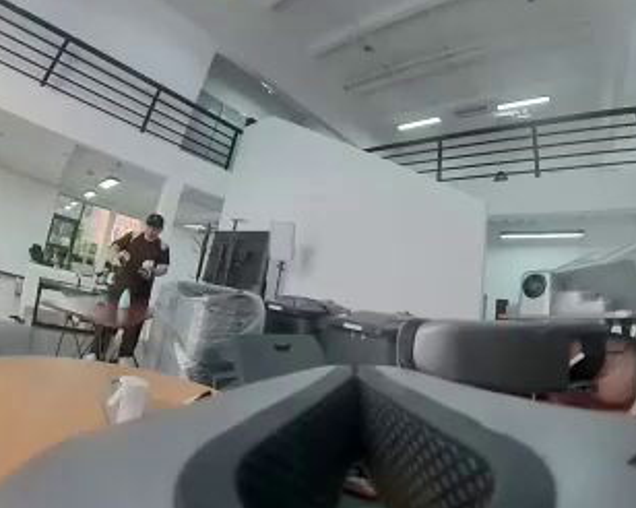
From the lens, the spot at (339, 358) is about 260 centimetres away.
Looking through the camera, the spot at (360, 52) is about 747 centimetres away.
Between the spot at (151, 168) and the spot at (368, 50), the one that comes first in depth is the spot at (151, 168).
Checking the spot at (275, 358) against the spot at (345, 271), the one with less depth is the spot at (275, 358).
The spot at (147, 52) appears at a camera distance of 529 centimetres.
